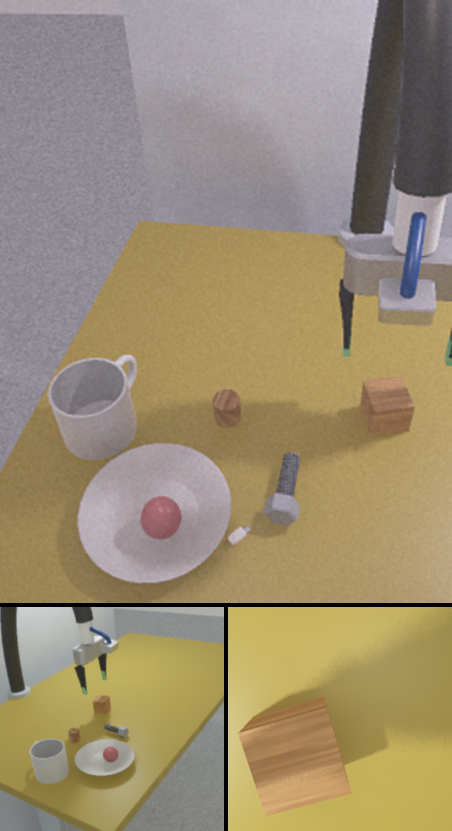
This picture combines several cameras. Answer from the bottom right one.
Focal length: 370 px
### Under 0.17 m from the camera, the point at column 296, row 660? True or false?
False

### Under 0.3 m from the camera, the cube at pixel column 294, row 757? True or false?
True

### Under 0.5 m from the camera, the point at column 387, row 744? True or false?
True

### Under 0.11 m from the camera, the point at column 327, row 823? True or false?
False

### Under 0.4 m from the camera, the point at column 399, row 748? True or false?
True

